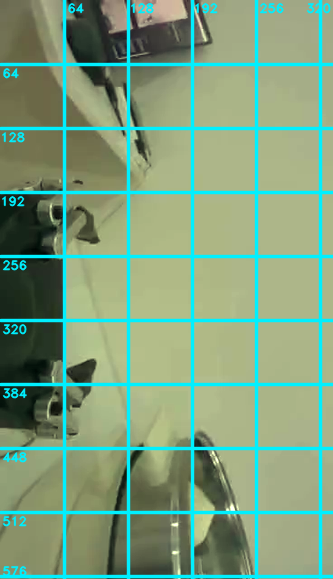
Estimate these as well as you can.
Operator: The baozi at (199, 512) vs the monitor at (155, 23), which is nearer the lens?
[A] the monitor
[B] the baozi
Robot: [B]
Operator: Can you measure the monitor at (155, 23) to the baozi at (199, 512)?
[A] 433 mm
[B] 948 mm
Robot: [B]
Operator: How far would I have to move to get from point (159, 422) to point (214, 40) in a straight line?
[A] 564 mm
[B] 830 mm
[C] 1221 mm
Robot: [B]
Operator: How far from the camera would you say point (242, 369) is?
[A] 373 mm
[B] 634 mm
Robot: [B]
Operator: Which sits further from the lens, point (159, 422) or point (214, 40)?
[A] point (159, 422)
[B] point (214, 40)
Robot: [B]
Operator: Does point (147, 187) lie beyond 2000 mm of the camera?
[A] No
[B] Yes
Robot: [A]
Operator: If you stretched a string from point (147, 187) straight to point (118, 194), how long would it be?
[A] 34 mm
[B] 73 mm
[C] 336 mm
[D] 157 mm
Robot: [B]
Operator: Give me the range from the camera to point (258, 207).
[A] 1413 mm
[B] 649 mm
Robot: [B]
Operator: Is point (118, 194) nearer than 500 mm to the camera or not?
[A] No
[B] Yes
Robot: [A]
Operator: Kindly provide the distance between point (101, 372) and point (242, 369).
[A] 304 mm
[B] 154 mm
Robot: [A]
